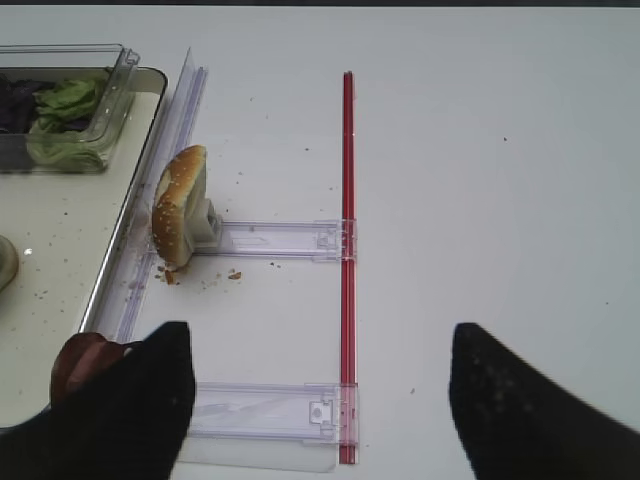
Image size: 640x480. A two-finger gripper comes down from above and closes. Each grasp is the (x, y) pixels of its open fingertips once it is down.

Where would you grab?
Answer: [[147, 202], [220, 205]]

